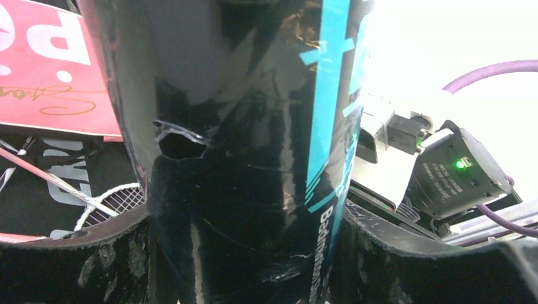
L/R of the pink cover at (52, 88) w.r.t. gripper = left
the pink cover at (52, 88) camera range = 15.0 in
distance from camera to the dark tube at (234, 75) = 2.0 in
